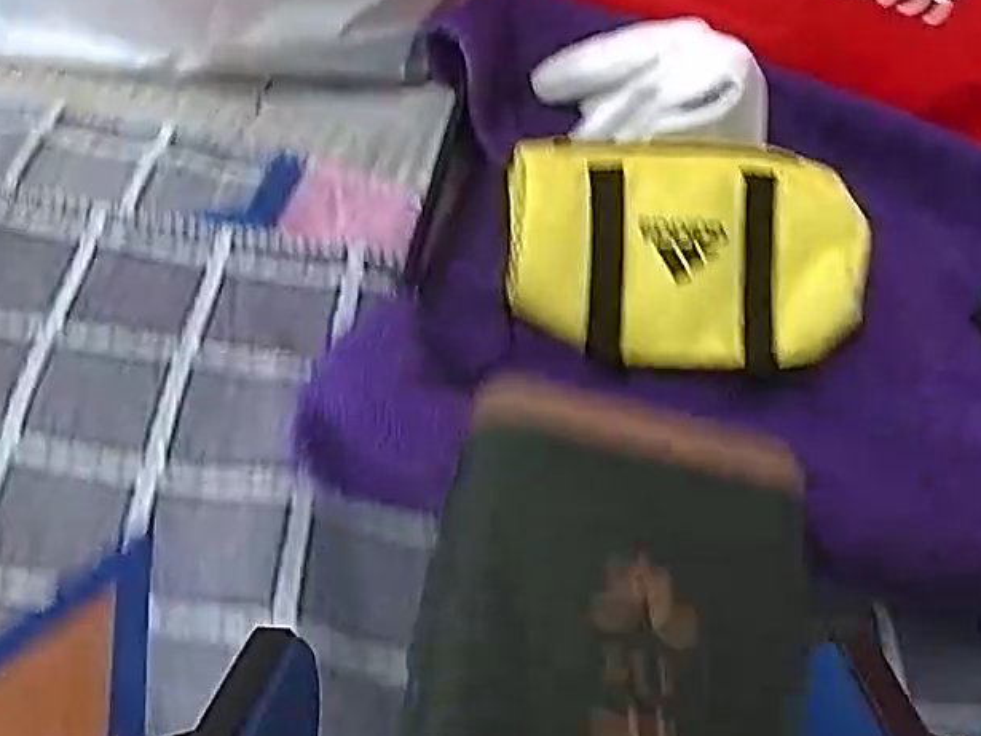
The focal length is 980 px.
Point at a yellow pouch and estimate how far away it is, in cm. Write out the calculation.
Pixel: (683, 265)
Endpoints: (508, 254), (870, 261)
Apparent size = √((870 - 508)² + (261 - 254)²) = 362 px
True size ≈ 11.2 cm
Depth = focal length · true size / apparent size = 980 · 11.2 / 362 = 30.3 cm
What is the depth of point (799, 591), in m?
0.201
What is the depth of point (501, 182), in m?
0.324
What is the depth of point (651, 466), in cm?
20.8
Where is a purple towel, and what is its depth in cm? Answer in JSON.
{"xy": [977, 355], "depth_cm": 35.3}
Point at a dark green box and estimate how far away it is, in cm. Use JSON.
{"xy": [611, 696], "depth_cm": 17.4}
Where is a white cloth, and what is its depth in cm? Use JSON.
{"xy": [659, 82], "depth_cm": 32.7}
